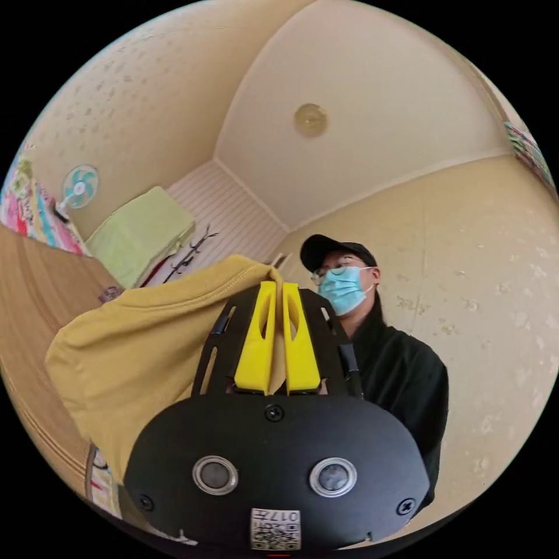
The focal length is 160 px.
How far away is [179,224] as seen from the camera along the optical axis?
2252 millimetres

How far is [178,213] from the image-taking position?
7.332ft

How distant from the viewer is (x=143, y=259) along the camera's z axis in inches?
72.51

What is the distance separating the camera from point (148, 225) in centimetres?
188.0

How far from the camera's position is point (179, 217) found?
224.7 cm

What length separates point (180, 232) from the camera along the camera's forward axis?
2.27 meters
